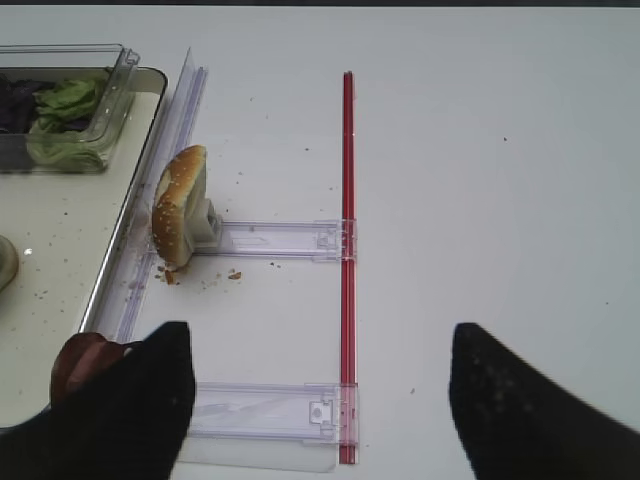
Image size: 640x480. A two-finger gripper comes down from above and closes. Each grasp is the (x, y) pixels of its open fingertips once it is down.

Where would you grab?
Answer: [[147, 202], [220, 205]]

